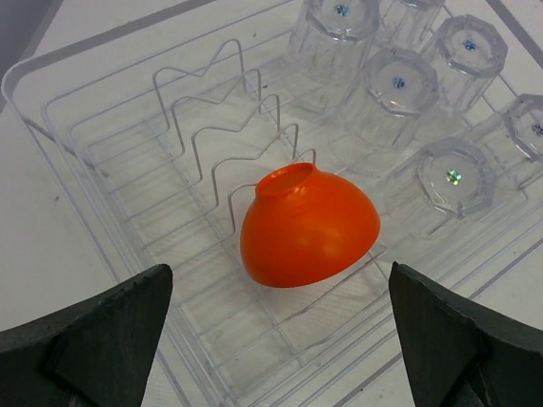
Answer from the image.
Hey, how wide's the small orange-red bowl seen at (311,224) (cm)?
10.2 cm.
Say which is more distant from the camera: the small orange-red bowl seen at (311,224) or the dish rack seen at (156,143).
The dish rack.
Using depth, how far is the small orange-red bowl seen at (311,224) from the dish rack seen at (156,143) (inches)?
8.2 in.
